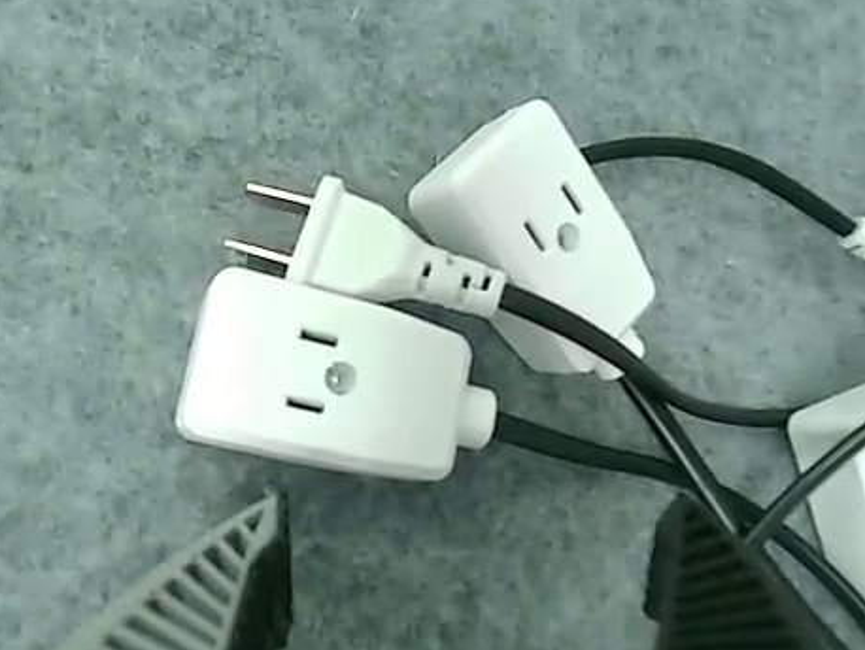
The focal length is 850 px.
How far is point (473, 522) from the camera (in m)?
0.172
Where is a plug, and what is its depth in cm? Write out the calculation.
Position in the image: (305, 375)
Endpoints: (191, 348), (494, 419)
Span in the image = √((494 - 191)² + (419 - 348)²) = 311 px
Real span ≈ 5.7 cm
Depth = focal length × real span / span in the image = 850 × 5.7 / 311 = 15.6 cm
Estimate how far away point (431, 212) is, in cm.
16.5
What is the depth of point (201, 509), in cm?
15.6
